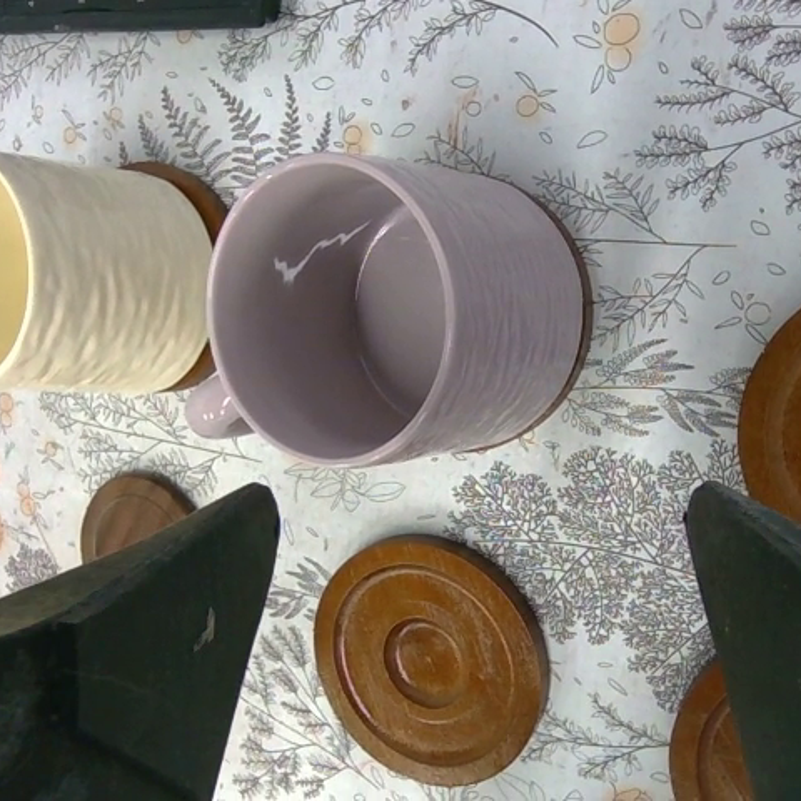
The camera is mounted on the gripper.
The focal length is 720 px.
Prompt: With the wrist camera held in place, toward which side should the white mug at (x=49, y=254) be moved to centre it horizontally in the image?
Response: right

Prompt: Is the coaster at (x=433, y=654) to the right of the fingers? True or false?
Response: false

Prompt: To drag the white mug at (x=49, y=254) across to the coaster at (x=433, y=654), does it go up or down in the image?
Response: down

